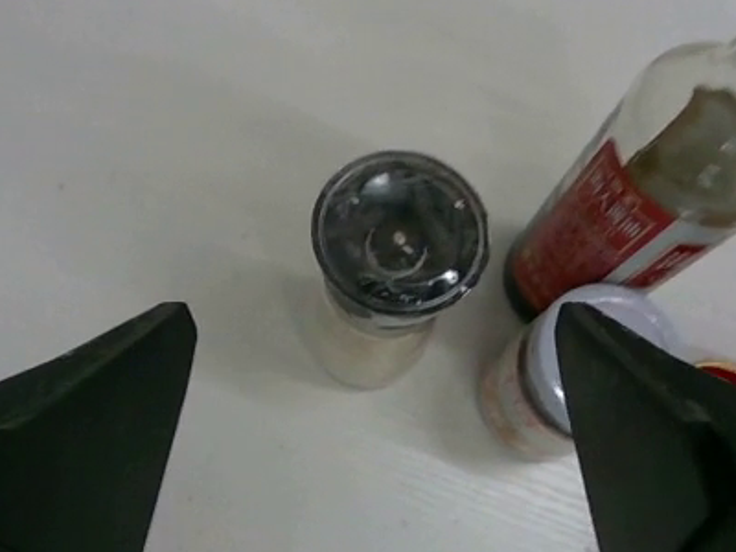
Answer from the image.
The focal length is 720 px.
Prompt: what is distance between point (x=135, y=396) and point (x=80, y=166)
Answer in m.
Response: 0.30 m or so.

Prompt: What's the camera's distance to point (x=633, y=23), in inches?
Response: Close to 18 in.

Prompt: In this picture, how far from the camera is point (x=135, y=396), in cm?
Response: I'd estimate 12 cm.

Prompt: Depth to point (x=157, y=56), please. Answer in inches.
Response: 16 in from the camera.

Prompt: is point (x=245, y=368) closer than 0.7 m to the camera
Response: Yes.

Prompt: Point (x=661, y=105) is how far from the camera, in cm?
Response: 22 cm or so.

